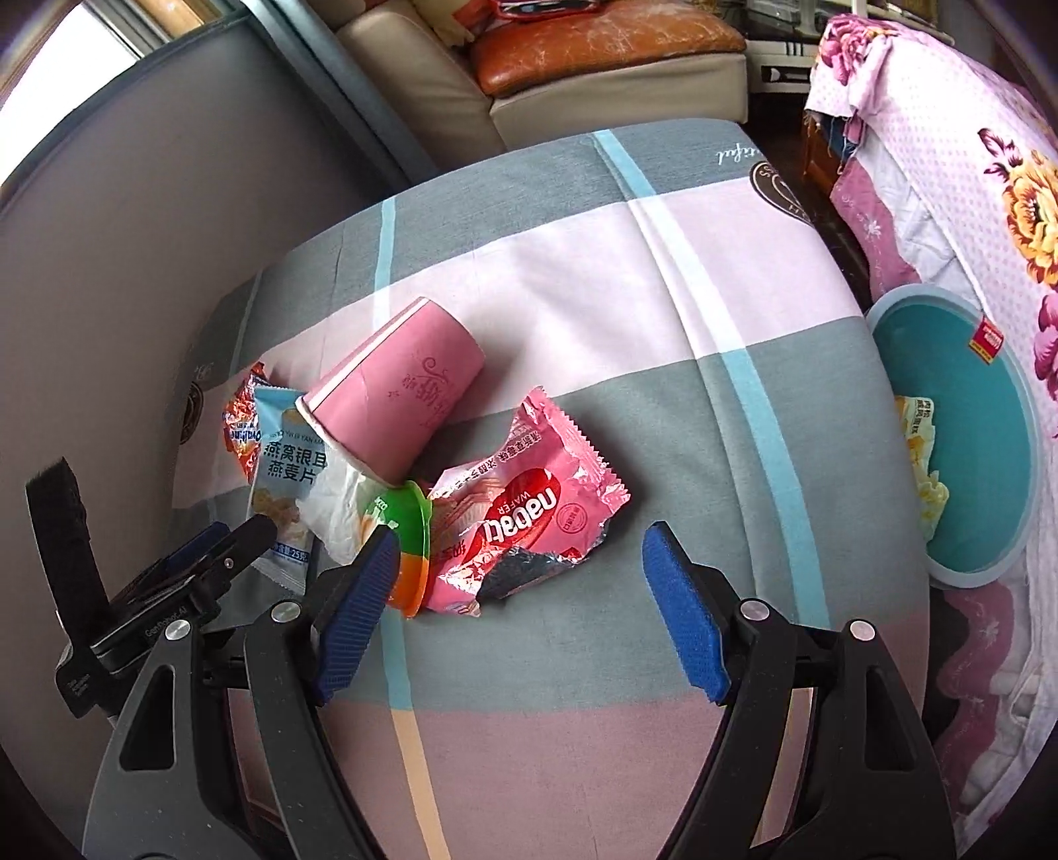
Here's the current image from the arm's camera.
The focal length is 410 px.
Edge to edge, the snack packet at pixel (523, 515) spans 63 mm.
Of the snack packet at pixel (523, 515) and the flowered bed cover at pixel (645, 273), nearest the camera position is the snack packet.
